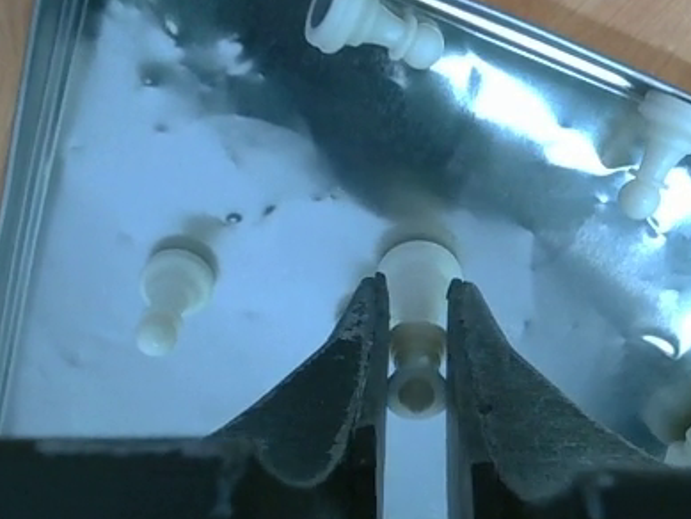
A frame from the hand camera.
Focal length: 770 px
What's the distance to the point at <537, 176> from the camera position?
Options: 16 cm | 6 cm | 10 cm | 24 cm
16 cm

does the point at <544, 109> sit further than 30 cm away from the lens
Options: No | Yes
No

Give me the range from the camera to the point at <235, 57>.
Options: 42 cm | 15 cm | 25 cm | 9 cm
15 cm

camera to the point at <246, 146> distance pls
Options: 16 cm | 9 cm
16 cm

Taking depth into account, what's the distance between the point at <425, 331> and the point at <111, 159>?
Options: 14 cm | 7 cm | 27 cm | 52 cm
7 cm

